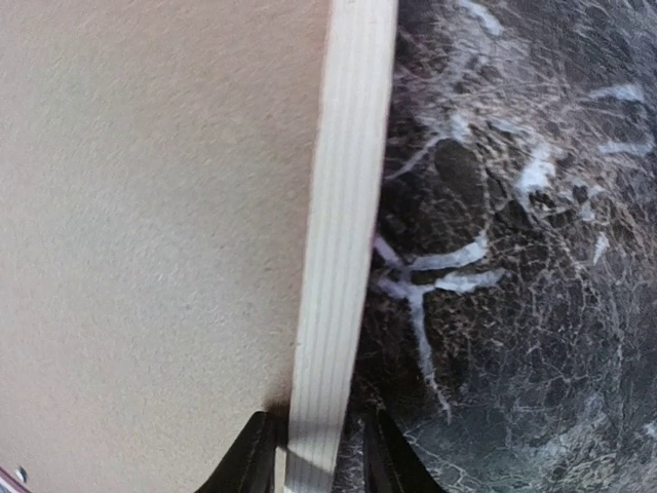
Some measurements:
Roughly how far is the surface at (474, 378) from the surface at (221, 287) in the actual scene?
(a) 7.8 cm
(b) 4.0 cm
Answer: a
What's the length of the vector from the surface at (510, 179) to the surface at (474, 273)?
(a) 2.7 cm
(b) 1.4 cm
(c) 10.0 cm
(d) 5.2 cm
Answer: a
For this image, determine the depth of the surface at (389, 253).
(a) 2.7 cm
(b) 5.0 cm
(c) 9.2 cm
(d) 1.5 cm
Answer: c
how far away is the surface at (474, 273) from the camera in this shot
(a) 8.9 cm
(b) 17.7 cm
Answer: a
